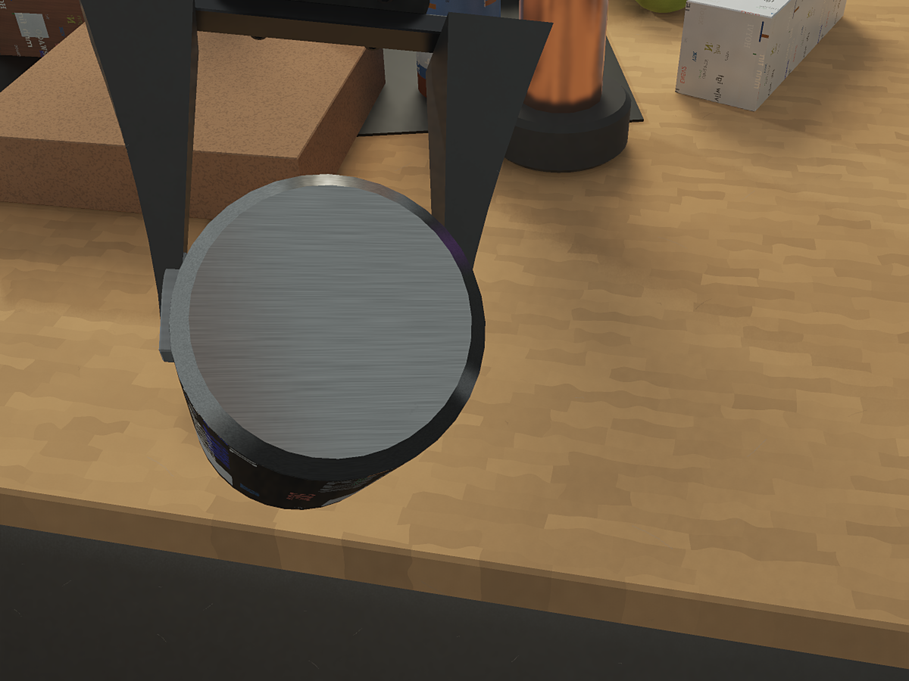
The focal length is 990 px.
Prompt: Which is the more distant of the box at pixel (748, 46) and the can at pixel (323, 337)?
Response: The box lies farther out.

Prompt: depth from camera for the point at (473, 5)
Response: 27.3 inches from the camera.

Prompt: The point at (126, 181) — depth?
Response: Close to 24.3 inches.

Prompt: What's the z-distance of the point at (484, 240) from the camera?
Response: Roughly 23.7 inches.

